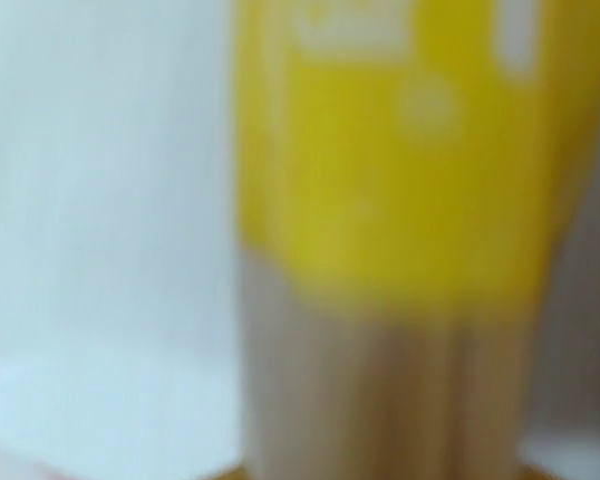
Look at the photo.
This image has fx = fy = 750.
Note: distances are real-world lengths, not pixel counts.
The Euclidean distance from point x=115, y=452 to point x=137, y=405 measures thirteen millimetres.
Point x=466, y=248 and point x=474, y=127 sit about nine millimetres from each other.
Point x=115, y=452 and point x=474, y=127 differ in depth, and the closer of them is point x=474, y=127.
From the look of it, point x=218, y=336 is one hundred forty millimetres from the camera.
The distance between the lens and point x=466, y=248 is fifty-two millimetres.
